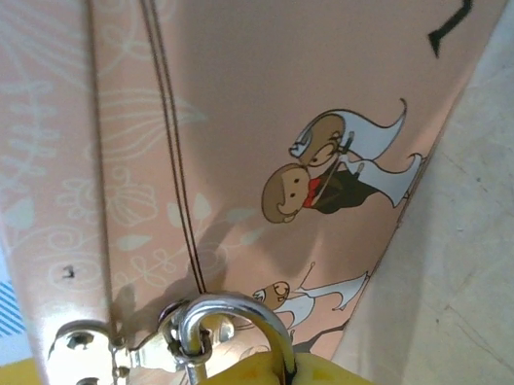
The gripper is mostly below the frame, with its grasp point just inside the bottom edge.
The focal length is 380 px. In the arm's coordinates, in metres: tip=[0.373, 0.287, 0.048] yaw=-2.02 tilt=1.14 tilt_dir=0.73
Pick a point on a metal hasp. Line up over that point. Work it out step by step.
Metal hasp: pixel (90, 351)
Going straight down, the gripper lands at: (391, 348)
Gap right in the picture ≈ -0.004 m
Gap up in the picture ≈ 0.013 m
Picture right, in the arm's axes = (cos(yaw), sin(yaw)) = (cos(-2.02), sin(-2.02)) = (-0.434, -0.901)
Picture up, in the arm's axes = (-sin(yaw), cos(yaw)) = (0.901, -0.434)
Move = gap right * picture right + gap up * picture up = -0.004 * (-0.434, -0.901) + 0.013 * (0.901, -0.434) = (0.013, -0.002) m
Goal = tip + move = (0.373, 0.287) + (0.013, -0.002) = (0.386, 0.285) m
Distance to move = sqrt(0.013^2 + (-0.002)^2) = 0.013 m
Lined up already (within 0.02 m)? 0.013 < 0.02, so yes
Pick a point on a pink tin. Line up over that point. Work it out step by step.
Pink tin: pixel (266, 113)
Going straight down, the gripper lands at: (391, 348)
Gap right in the picture ≈ 0.020 m (measured in the arm's xy plane; from this camera angle, the point appears left of the landing spot)
Gap up in the picture ≈ 0.057 m
Picture right, in the arm's axes = (cos(yaw), sin(yaw)) = (cos(-2.02), sin(-2.02)) = (-0.434, -0.901)
Picture up, in the arm's axes = (-sin(yaw), cos(yaw)) = (0.901, -0.434)
Move = gap right * picture right + gap up * picture up = 0.020 * (-0.434, -0.901) + 0.057 * (0.901, -0.434) = (0.043, -0.043) m
Goal = tip + move = (0.373, 0.287) + (0.043, -0.043) = (0.416, 0.244) m
Distance to move = sqrt(0.043^2 + (-0.043)^2) = 0.061 m
Lined up already (within 0.02 m)? 0.061 >= 0.02, so no
